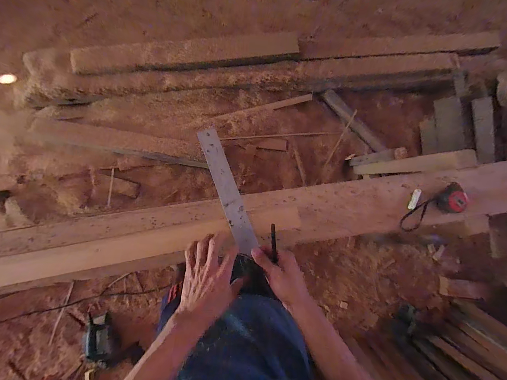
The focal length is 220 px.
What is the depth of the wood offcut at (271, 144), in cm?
127.5
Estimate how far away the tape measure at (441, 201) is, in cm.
58.1
